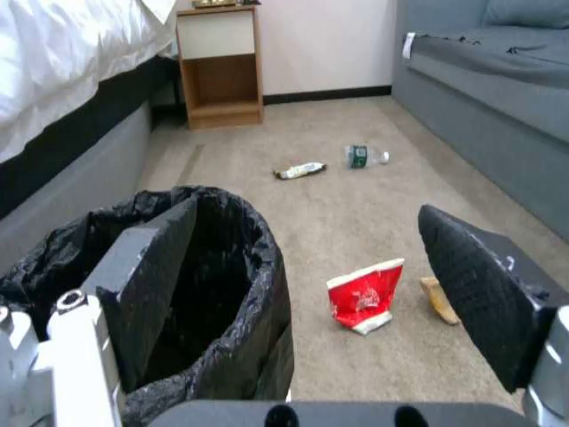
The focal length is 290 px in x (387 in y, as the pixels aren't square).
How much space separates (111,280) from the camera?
85 millimetres

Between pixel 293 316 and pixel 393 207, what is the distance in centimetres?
46.4

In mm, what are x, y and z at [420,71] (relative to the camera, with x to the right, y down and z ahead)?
(652, -508, 1364)

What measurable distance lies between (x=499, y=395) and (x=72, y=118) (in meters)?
1.035

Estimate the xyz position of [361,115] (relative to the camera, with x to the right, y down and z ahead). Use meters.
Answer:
(0.431, -0.404, 1.586)

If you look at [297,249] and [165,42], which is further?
[165,42]

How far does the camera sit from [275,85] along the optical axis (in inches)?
72.31

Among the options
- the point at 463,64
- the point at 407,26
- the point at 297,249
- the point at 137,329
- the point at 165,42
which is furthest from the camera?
the point at 407,26

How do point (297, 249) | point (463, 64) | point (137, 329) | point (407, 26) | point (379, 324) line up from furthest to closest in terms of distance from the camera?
point (407, 26), point (463, 64), point (297, 249), point (379, 324), point (137, 329)

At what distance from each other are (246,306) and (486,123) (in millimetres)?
1041

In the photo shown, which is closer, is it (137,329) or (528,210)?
(137,329)

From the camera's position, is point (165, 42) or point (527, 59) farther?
point (165, 42)

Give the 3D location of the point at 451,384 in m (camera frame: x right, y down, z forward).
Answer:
(0.283, 0.215, 0.482)

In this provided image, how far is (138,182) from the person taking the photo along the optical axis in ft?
3.699

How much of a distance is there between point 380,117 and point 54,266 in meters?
1.540

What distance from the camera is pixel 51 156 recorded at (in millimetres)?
678

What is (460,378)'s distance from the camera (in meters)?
0.488

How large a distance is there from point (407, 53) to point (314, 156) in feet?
2.296

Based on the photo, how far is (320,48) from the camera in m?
1.763

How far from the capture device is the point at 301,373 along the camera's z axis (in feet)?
1.678

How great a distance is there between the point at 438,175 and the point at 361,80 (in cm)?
98.3

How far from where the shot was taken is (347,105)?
1.761m

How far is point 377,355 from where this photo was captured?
20.81 inches
